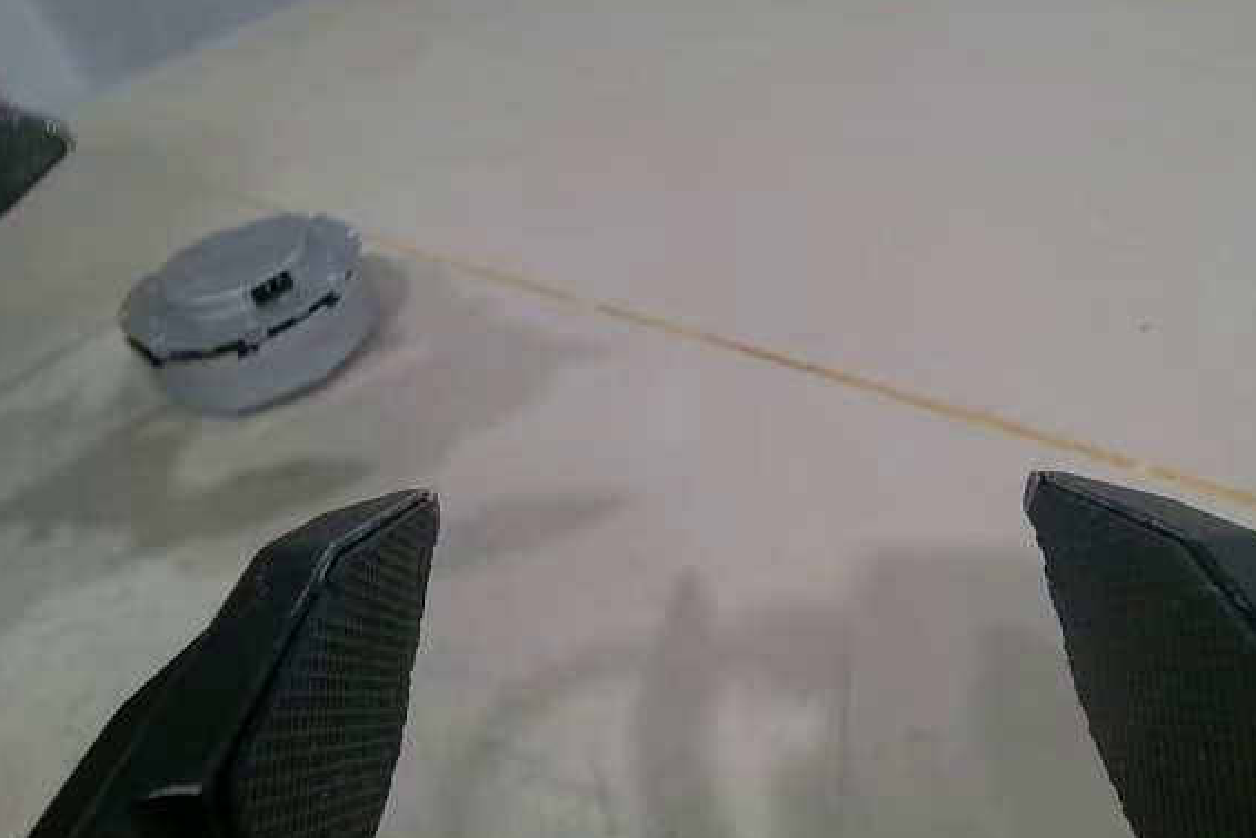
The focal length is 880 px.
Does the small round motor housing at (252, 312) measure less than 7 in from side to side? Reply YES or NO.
YES

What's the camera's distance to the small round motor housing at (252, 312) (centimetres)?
30.7 cm

